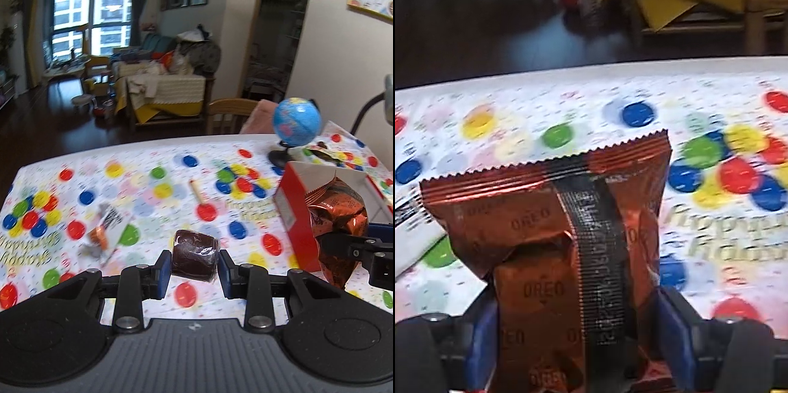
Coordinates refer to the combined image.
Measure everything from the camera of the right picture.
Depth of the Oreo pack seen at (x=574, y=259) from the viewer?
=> about 12.7 cm
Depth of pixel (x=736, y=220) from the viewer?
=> about 46.2 cm
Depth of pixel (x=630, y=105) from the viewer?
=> about 61.7 cm
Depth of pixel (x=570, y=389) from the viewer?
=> about 12.9 cm
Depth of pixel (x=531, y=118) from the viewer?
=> about 62.0 cm
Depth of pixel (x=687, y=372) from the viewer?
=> about 9.8 cm
